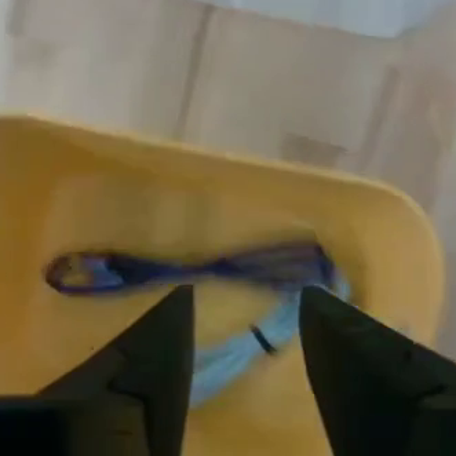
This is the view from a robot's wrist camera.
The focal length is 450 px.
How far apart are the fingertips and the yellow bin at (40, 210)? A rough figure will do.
7 inches.
